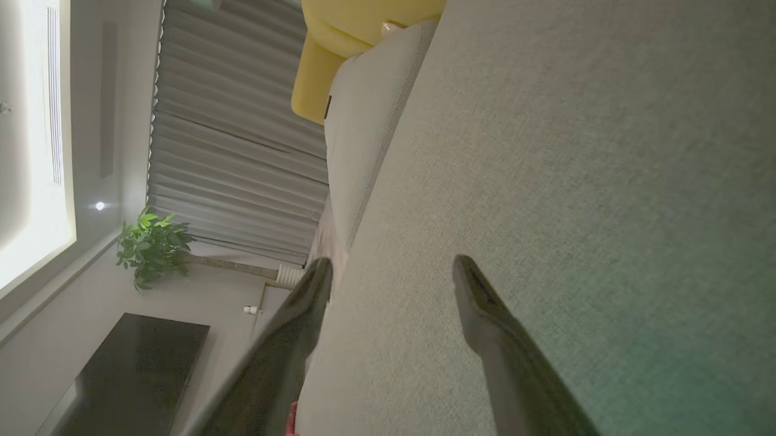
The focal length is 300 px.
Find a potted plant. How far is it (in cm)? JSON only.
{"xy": [152, 244], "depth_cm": 303.0}
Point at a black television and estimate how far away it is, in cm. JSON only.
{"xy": [134, 369], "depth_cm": 225.5}
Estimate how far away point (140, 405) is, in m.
2.064
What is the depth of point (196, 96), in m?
3.291
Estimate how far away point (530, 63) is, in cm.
17.0
